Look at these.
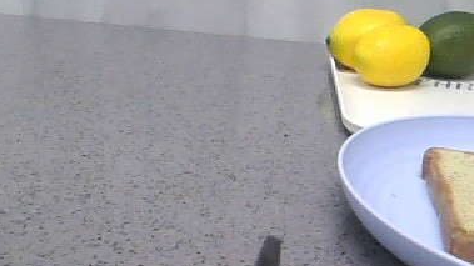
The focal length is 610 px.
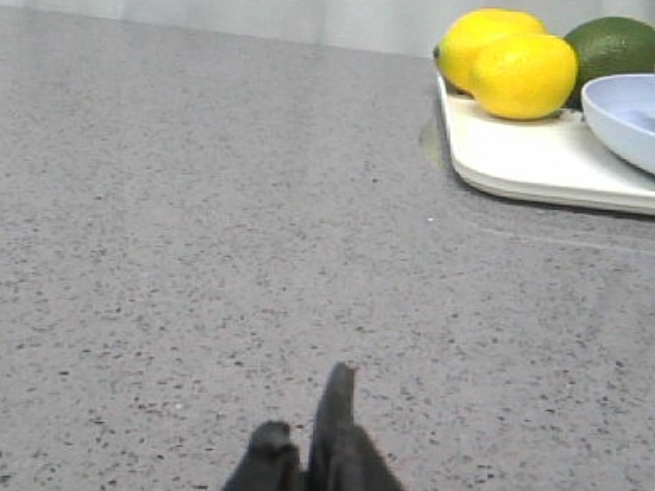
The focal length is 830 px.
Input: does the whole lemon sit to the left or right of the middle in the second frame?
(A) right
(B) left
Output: (A)
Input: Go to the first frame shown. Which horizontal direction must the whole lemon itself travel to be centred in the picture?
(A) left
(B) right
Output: (A)
